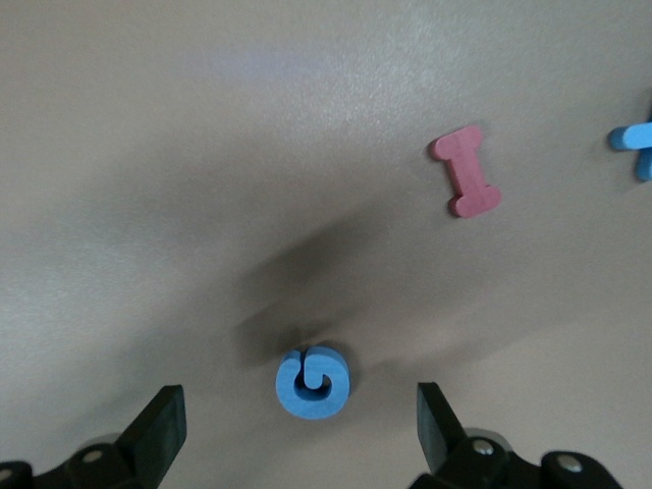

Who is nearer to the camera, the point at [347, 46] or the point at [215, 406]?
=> the point at [347, 46]
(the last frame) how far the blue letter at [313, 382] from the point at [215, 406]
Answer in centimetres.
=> approximately 4.7 centimeters
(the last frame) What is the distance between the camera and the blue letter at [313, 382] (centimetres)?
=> approximately 17.0 centimeters
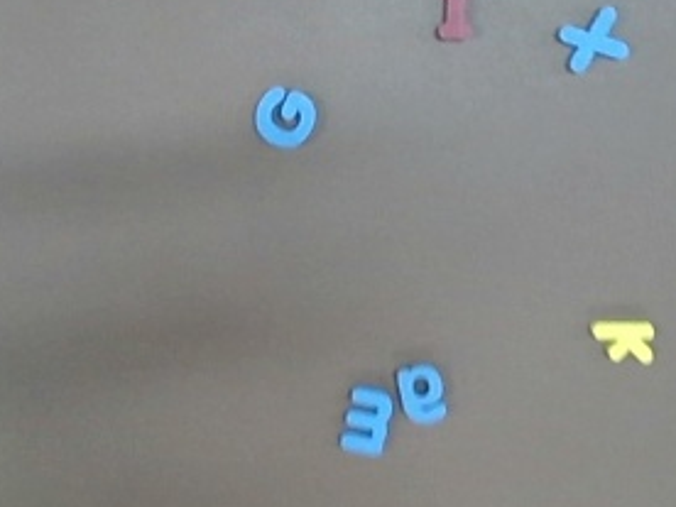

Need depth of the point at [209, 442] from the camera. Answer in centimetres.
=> approximately 55.7 centimeters
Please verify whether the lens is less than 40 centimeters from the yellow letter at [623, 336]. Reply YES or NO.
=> NO
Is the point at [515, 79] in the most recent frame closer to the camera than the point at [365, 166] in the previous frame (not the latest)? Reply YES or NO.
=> NO
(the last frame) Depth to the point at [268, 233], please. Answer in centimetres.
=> approximately 53.0 centimeters
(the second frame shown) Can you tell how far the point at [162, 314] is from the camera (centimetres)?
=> approximately 54.1 centimeters
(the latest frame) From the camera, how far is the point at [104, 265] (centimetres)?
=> approximately 53.6 centimeters
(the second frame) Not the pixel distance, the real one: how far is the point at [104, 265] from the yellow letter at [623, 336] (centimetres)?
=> approximately 29.4 centimeters
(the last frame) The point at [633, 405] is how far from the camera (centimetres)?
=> approximately 54.6 centimeters
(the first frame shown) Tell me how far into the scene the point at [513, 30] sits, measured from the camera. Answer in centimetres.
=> approximately 13.9 centimeters
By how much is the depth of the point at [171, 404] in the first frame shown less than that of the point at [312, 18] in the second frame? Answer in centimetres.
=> 36.9 centimeters
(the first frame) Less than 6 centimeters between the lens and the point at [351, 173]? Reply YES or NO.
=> NO
